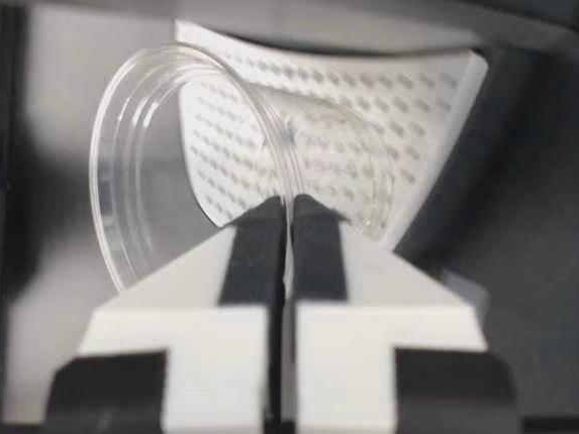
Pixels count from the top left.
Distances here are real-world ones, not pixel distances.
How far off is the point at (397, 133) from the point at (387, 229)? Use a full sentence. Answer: The vector from the point at (387, 229) to the point at (397, 133) has a length of 1.4 in.
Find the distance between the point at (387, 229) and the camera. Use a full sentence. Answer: From where the picture was taken, the point at (387, 229) is about 9.6 in away.
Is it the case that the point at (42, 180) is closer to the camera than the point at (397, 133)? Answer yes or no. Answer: no
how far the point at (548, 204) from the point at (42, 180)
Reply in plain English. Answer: Straight-line distance, the point at (548, 204) to the point at (42, 180): 17.7 in.
